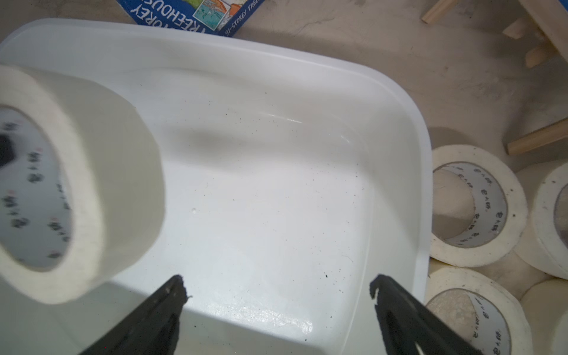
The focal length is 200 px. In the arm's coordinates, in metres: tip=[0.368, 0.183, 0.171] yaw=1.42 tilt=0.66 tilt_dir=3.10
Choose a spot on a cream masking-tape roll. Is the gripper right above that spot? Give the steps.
Cream masking-tape roll: pixel (492, 305)
Where the gripper would land: (292, 245)
Error right in the image: about 0.193 m
Error up in the image: about -0.045 m
Image right, in the arm's axes = (cos(yaw), sin(yaw)) = (cos(1.42), sin(1.42)) = (0.150, 0.989)
Image up, in the arm's axes = (-sin(yaw), cos(yaw)) = (-0.989, 0.150)
Move = error right * image right + error up * image up = 0.193 * (0.150, 0.989) + (-0.045) * (-0.989, 0.150) = (0.073, 0.184) m
New position = tip + move = (0.368, 0.183) + (0.073, 0.184) = (0.441, 0.367) m
Distance to move = sqrt(0.073^2 + 0.184^2) = 0.198 m
Lined up (within 0.02 m)? 0.198 >= 0.02, so no
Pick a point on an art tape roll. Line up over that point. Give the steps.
Art tape roll: pixel (490, 237)
Where the gripper would land: (292, 245)
Error right in the image: about 0.196 m
Error up in the image: about 0.016 m
Image right, in the arm's axes = (cos(yaw), sin(yaw)) = (cos(1.42), sin(1.42)) = (0.150, 0.989)
Image up, in the arm's axes = (-sin(yaw), cos(yaw)) = (-0.989, 0.150)
Move = error right * image right + error up * image up = 0.196 * (0.150, 0.989) + 0.016 * (-0.989, 0.150) = (0.014, 0.196) m
New position = tip + move = (0.368, 0.183) + (0.014, 0.196) = (0.382, 0.379) m
Distance to move = sqrt(0.014^2 + 0.196^2) = 0.196 m
Lined up to begin with (within 0.02 m)? 0.196 >= 0.02, so no
